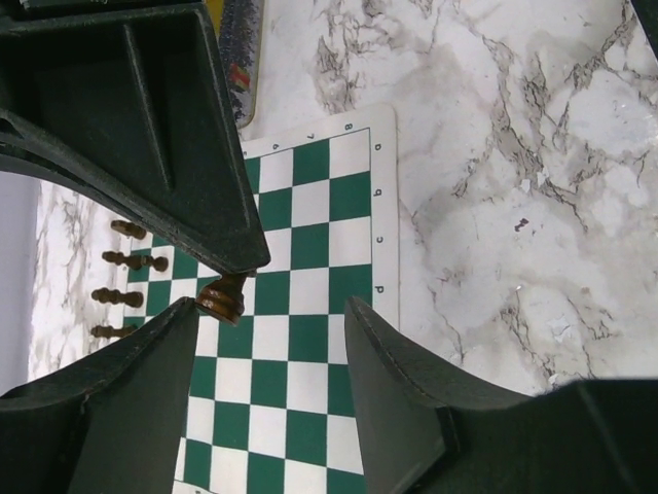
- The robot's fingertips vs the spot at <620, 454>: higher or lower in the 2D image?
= higher
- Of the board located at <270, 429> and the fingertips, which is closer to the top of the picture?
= the fingertips
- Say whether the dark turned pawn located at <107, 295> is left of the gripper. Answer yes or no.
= yes
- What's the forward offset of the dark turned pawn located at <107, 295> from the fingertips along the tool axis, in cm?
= 17.2
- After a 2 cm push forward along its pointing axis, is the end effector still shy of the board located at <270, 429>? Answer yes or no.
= yes
